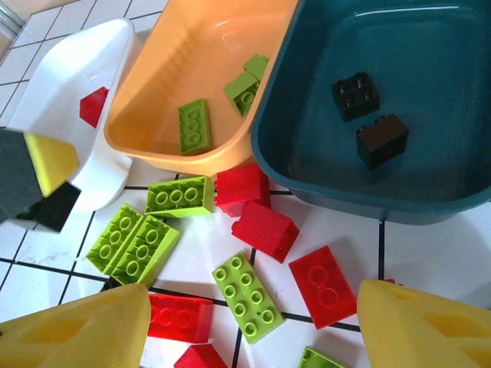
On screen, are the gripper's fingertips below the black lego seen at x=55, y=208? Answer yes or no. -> yes
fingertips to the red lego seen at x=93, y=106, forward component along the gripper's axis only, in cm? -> 30.2 cm
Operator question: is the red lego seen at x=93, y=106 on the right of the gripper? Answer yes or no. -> no
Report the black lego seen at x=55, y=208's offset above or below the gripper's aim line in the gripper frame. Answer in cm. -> 2.5 cm down
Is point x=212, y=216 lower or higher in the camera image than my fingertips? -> higher
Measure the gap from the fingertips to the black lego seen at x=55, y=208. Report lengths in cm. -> 15.8 cm
